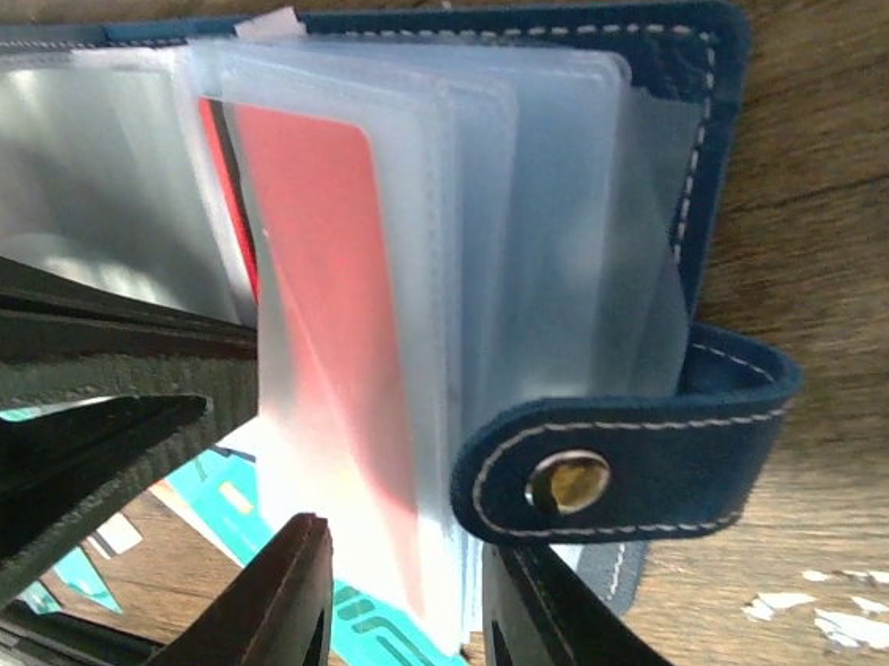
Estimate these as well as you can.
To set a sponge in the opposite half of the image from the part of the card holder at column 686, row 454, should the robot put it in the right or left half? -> left
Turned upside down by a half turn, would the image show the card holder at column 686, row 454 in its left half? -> yes
